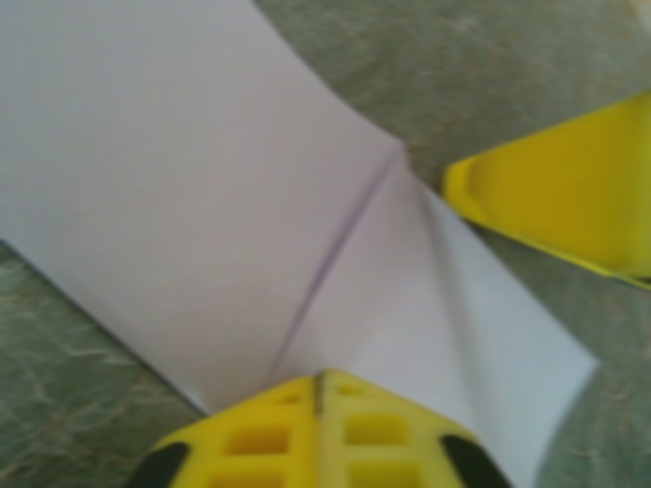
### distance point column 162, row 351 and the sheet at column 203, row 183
Around 4.1 centimeters

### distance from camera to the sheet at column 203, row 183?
Around 10.0 centimeters

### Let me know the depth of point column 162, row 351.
Around 8.4 centimeters

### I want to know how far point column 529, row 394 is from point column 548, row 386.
Around 1.4 centimeters

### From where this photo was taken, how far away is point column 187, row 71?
Around 10.7 centimeters

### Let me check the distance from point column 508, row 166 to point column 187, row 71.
Around 8.5 centimeters

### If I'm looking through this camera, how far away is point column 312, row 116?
Around 12.7 centimeters

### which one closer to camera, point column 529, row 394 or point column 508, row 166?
Point column 508, row 166

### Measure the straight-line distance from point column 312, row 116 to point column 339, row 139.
Around 1.1 centimeters

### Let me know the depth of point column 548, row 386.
Around 15.0 centimeters

